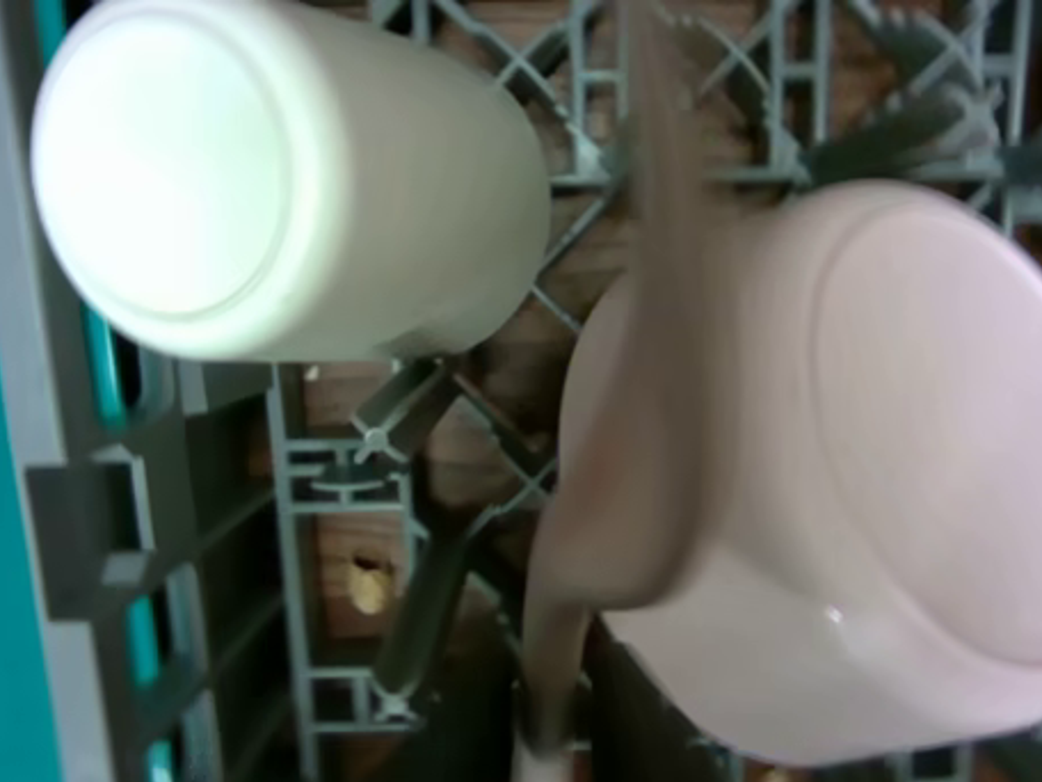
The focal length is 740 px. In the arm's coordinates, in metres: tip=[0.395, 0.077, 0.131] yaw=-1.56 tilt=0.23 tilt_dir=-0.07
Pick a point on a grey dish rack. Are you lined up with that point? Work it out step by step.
Grey dish rack: at (167, 529)
Going straight down, the gripper lands at: (546, 680)
Error right in the picture ≈ -0.079 m
Error up in the picture ≈ -0.003 m
Picture right, in the arm's axes = (cos(yaw), sin(yaw)) = (cos(-1.56), sin(-1.56)) = (0.011, -1.000)
Picture up, in the arm's axes = (-sin(yaw), cos(yaw)) = (1.000, 0.011)
Move = error right · picture right + error up · picture up = -0.079 · (0.011, -1.000) + (-0.003) · (1.000, 0.011) = (-0.004, 0.079) m
Goal = tip + move = (0.395, 0.077) + (-0.004, 0.079) = (0.391, 0.156) m
Length of the move = √((-0.004)² + 0.079²) = 0.079 m
Lined up (within 0.02 m)? 0.079 ≥ 0.02, so no
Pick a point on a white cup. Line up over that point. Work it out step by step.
White cup: at (293, 186)
Going straight down, the gripper lands at: (546, 680)
Error right in the picture ≈ -0.036 m
Error up in the picture ≈ 0.062 m
Picture right, in the arm's axes = (cos(yaw), sin(yaw)) = (cos(-1.56), sin(-1.56)) = (0.011, -1.000)
Picture up, in the arm's axes = (-sin(yaw), cos(yaw)) = (1.000, 0.011)
Move = error right · picture right + error up · picture up = -0.036 · (0.011, -1.000) + 0.062 · (1.000, 0.011) = (0.062, 0.037) m
Goal = tip + move = (0.395, 0.077) + (0.062, 0.037) = (0.457, 0.114) m
Length of the move = √(0.062² + 0.037²) = 0.072 m
Lined up to begin with (within 0.02 m)? 0.072 ≥ 0.02, so no
